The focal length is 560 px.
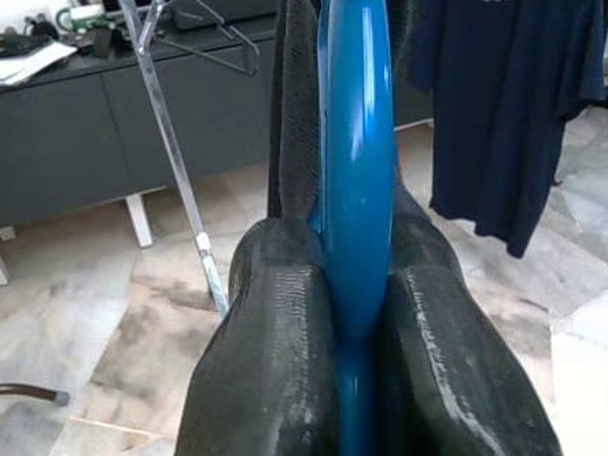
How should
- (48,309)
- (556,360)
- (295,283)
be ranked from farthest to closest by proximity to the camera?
(48,309), (556,360), (295,283)

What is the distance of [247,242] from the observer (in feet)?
0.28

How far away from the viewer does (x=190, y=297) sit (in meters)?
1.34

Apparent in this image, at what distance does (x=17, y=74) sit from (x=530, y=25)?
1015 mm

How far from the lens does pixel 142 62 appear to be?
83.9cm

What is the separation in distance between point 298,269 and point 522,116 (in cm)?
110.8

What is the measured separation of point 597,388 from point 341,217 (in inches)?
44.73

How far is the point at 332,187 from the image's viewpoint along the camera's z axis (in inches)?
2.90

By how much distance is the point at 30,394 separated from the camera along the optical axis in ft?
3.45

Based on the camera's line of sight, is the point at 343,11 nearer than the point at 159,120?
Yes

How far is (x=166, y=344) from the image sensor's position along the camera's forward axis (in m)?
1.22

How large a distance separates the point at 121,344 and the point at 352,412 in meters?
1.25

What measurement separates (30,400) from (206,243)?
504 millimetres

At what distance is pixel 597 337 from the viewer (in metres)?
1.12

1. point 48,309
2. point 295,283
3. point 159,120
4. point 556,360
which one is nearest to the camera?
point 295,283

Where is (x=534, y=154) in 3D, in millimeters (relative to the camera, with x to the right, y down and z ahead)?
(458, -147, 1089)

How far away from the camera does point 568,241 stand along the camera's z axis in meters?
1.39

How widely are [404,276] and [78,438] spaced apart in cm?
111.1

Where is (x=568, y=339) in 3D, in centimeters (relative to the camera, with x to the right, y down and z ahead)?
(53.8, 22.7, 112.3)

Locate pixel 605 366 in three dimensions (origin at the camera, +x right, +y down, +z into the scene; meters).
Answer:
(0.580, 0.265, 1.064)

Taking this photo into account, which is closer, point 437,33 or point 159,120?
point 159,120

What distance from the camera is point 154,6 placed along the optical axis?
31.77 inches
